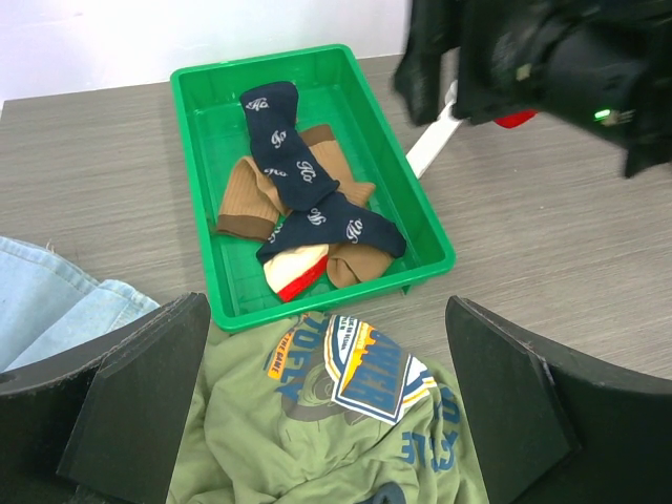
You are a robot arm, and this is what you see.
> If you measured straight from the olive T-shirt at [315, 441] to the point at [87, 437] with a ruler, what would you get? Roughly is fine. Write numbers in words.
Thirty centimetres.
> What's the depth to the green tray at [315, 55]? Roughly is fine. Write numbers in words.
Fifty-seven centimetres.
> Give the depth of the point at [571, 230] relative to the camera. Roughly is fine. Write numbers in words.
Fifty-one centimetres.
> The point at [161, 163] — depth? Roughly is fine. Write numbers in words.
Fifty-four centimetres.
